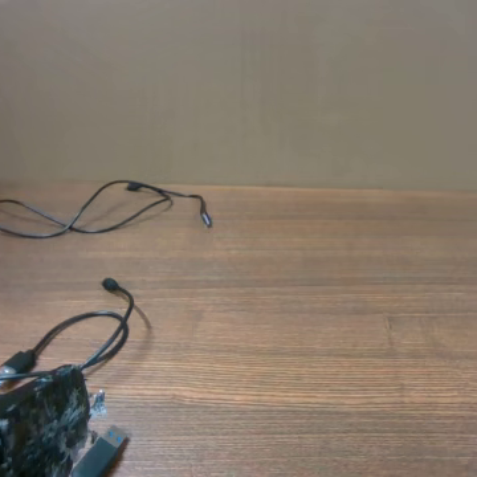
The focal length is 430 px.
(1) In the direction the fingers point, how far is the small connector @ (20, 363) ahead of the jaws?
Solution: 17.3 cm
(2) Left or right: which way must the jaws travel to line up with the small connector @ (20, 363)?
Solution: left
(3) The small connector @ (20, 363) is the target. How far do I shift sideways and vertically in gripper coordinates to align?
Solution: left: 20.7 cm and down: 15.0 cm
